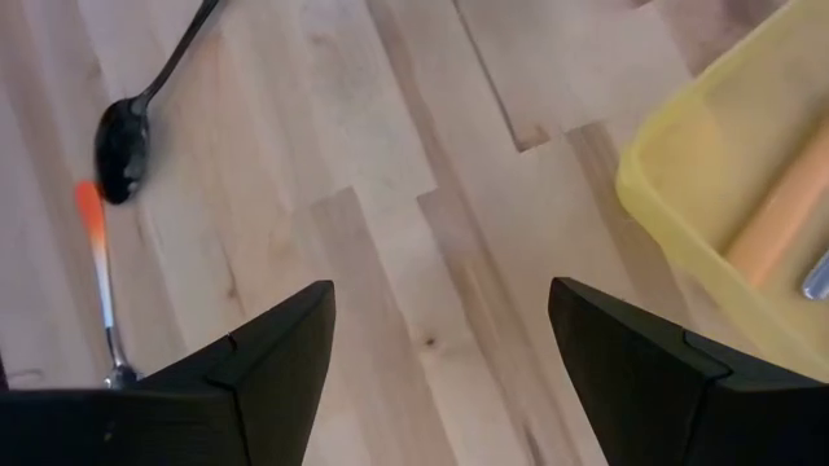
**Would turning the camera right reduce the error in centring the spoon @ (122,136)?**
no

**Assuming x increases rightward, does the yellow tray @ (718,143) have a larger x-coordinate than the image's centre pixel?**
yes

